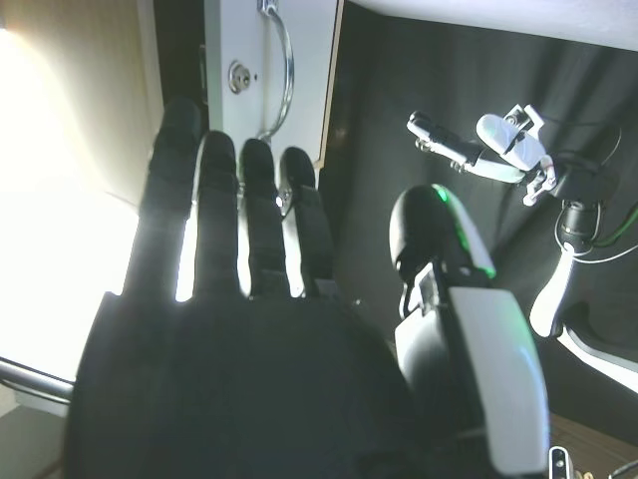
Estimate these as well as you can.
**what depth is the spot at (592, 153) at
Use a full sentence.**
In camera coordinates, the spot at (592, 153) has a depth of 81.6 centimeters.

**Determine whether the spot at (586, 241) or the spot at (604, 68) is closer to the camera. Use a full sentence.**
Of the spot at (586, 241) and the spot at (604, 68), the camera is closer to the spot at (586, 241).

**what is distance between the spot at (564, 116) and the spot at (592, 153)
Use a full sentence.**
The distance separating the spot at (564, 116) and the spot at (592, 153) is roughly 12.5 centimeters.

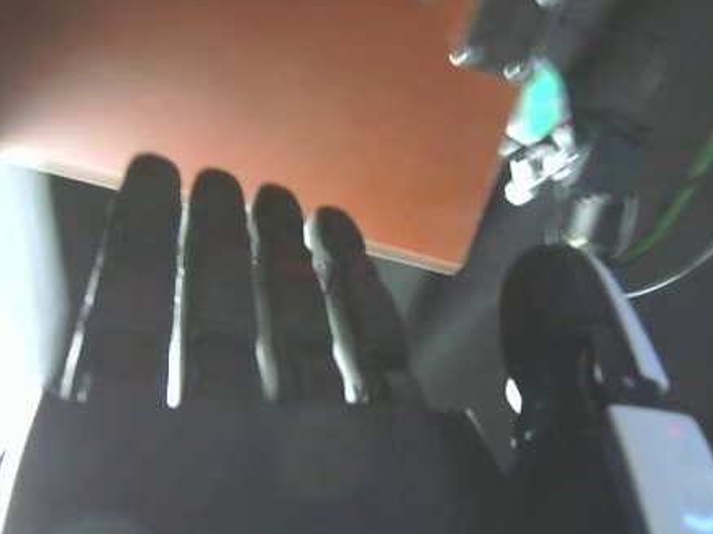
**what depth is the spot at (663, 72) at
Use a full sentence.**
In camera coordinates, the spot at (663, 72) has a depth of 83.7 centimeters.

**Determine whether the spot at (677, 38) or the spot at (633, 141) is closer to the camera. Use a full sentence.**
Of the spot at (677, 38) and the spot at (633, 141), the camera is closer to the spot at (633, 141).

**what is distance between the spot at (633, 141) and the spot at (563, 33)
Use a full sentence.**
The distance separating the spot at (633, 141) and the spot at (563, 33) is roughly 44.6 centimeters.

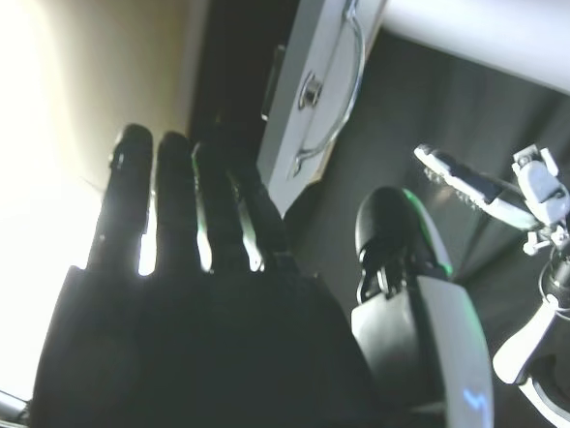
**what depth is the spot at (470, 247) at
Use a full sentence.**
In camera coordinates, the spot at (470, 247) has a depth of 95.7 centimeters.

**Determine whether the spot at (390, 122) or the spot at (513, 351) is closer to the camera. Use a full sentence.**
Of the spot at (390, 122) and the spot at (513, 351), the camera is closer to the spot at (513, 351).

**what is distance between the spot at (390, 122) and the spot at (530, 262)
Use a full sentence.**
The distance separating the spot at (390, 122) and the spot at (530, 262) is roughly 60.0 centimeters.

